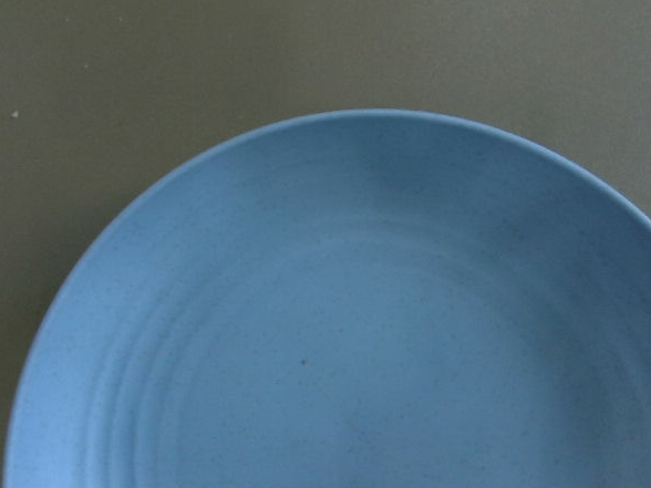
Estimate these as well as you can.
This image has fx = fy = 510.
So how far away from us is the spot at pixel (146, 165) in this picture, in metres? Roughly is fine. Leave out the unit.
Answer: 0.21
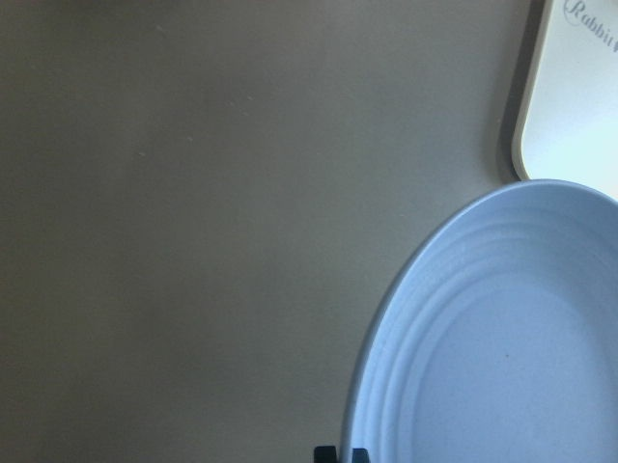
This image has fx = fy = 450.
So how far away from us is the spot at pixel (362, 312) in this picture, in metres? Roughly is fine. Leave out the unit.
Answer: 0.29
